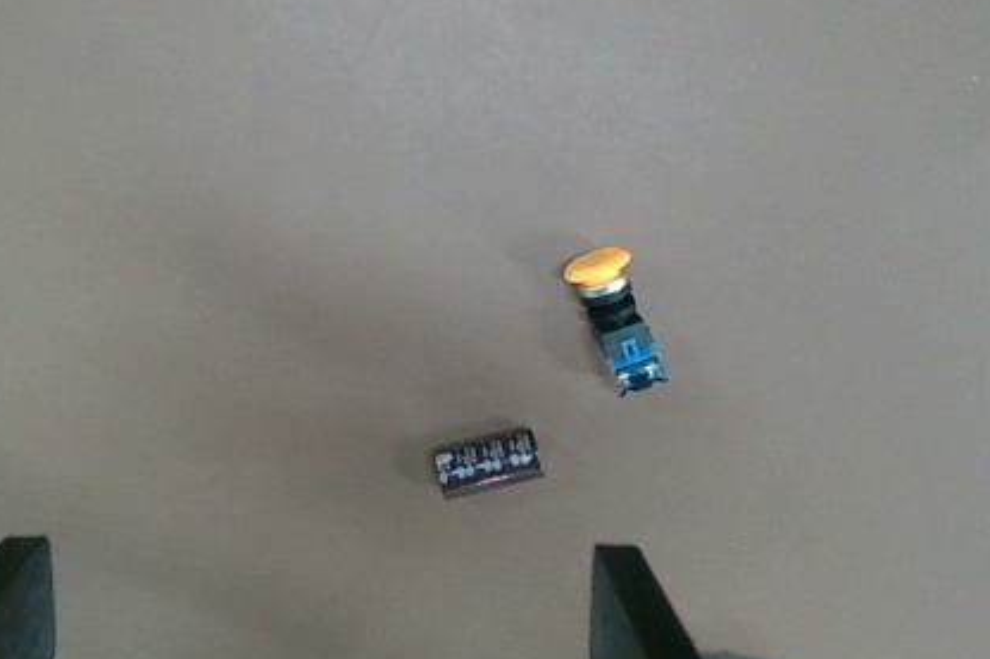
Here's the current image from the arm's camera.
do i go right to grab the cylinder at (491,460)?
Yes.
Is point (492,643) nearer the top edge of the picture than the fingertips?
No.
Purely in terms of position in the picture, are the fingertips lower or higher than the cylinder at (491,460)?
Lower.
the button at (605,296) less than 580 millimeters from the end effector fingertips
Yes.
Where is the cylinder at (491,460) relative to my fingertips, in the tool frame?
73 millimeters to the right, 118 millimeters down, 368 millimeters forward.
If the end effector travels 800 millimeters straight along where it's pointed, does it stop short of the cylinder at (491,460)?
No.
